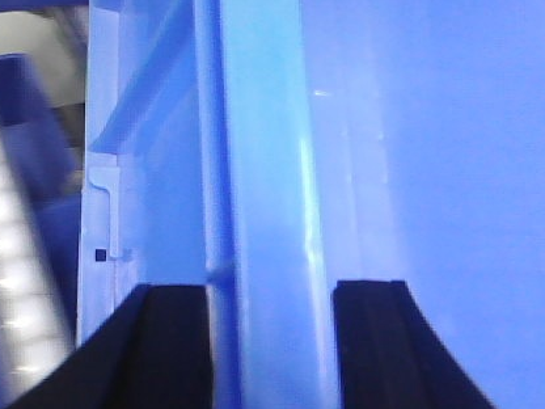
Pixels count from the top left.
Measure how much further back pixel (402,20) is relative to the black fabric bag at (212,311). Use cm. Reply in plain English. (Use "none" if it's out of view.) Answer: none
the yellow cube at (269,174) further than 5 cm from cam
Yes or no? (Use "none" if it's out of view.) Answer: none
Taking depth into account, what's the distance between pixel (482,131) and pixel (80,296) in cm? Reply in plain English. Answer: Measured point to point, pixel (482,131) and pixel (80,296) are 21.2 cm apart.
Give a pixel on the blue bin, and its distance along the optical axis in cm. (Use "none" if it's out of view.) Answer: (262,110), 11.2 cm
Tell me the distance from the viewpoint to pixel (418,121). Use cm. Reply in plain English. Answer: The depth of pixel (418,121) is 31.7 cm.
